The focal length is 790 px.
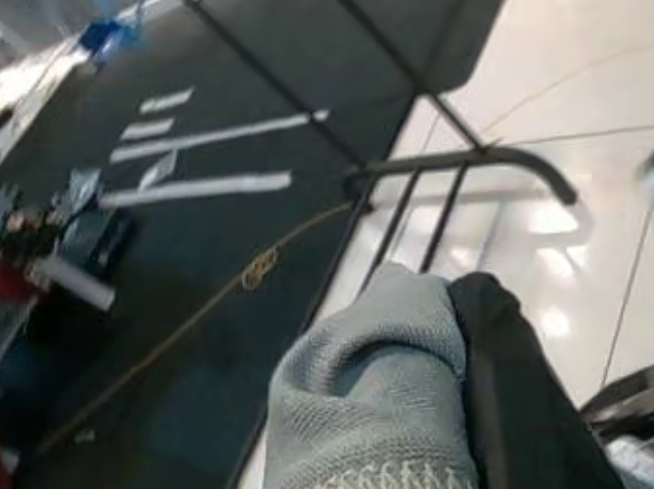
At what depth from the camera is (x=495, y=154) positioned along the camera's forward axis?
1213 millimetres

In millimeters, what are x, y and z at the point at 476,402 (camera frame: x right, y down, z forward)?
(16, 17, 83)

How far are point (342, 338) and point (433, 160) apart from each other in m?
1.225

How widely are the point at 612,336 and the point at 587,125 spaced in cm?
41.0

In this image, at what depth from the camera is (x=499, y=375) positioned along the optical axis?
8.4 cm

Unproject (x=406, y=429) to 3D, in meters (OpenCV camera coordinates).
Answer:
(0.008, 0.017, 0.074)

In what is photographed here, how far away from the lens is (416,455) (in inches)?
2.77

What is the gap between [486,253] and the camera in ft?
4.151

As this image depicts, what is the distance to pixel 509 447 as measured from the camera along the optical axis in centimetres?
7.5

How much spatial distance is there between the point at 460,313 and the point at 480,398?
1.8 centimetres

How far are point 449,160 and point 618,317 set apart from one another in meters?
0.381

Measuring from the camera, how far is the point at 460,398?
3.34 inches

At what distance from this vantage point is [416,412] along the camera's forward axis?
77 millimetres

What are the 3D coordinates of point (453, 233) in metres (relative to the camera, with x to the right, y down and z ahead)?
(0.220, -0.020, 1.341)

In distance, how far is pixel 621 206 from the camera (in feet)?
3.767

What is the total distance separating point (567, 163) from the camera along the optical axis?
126.6cm
